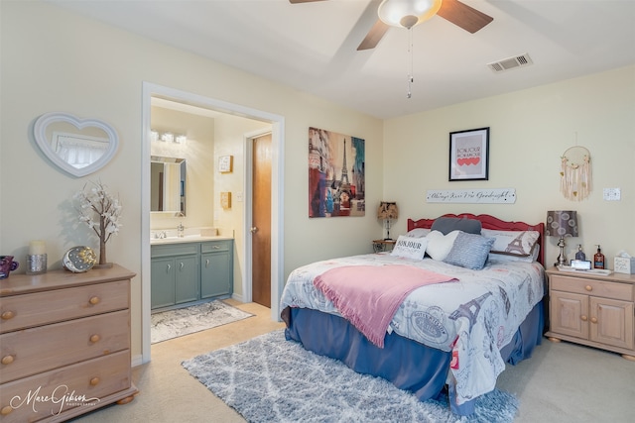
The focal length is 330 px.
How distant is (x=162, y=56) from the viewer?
2721 mm

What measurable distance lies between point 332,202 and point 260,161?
1048 millimetres

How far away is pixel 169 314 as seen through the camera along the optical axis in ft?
12.6

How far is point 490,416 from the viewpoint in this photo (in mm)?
1930

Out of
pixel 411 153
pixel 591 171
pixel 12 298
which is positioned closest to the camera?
pixel 12 298

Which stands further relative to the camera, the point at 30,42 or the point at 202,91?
the point at 202,91

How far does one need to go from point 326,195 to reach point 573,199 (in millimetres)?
2555

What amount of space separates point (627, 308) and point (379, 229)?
2747mm

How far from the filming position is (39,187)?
218 cm

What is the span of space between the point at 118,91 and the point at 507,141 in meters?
3.86

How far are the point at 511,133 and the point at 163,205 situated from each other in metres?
4.34

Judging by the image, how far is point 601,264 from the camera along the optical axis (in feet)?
10.1

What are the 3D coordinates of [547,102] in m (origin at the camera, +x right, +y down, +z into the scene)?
(2.40, -1.14, 3.50)

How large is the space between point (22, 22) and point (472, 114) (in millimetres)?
4209

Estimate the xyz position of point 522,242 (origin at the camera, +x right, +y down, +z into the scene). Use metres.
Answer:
(2.06, 0.31, 3.38)

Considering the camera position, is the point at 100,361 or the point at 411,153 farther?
the point at 411,153

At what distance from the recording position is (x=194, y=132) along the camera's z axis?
473 centimetres

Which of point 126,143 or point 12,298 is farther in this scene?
point 126,143

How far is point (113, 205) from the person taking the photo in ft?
7.71

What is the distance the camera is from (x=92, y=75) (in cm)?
238

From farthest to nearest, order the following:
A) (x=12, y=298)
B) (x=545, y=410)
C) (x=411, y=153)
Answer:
(x=411, y=153) → (x=545, y=410) → (x=12, y=298)

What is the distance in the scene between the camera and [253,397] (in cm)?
214

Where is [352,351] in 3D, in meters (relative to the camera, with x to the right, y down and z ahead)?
(0.26, 1.04, 2.49)
